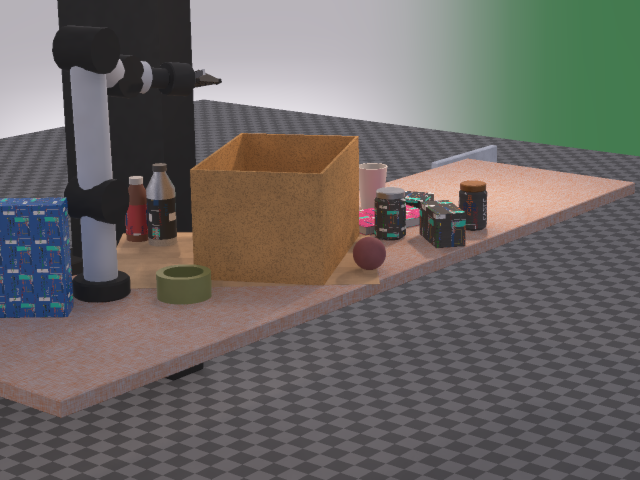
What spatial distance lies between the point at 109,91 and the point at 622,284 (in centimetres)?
287.7

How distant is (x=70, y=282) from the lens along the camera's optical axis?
259.6 centimetres

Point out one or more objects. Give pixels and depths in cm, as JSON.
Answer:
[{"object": "bottle", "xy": [161, 208], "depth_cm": 300.5}]

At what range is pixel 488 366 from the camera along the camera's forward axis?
14.279 ft

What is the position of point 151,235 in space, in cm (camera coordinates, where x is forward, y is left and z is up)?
(302.9, 36.0, 1.0)

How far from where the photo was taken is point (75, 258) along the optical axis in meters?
4.41

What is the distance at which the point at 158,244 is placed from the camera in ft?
9.93

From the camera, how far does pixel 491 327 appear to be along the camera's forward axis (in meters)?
4.71

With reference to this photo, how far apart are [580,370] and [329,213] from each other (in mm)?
1787

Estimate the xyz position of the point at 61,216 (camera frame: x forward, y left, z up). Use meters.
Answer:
(2.518, 0.459, 0.042)

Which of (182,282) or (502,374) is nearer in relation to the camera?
(182,282)

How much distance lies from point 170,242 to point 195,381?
1.30 m

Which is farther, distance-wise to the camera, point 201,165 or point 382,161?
point 382,161

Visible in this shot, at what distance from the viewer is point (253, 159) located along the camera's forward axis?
3.09 m

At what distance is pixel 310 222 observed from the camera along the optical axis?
2.71 m

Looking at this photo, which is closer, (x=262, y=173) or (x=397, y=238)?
(x=262, y=173)

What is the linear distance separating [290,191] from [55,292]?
48.2cm

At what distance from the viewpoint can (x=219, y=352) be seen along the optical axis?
7.999ft
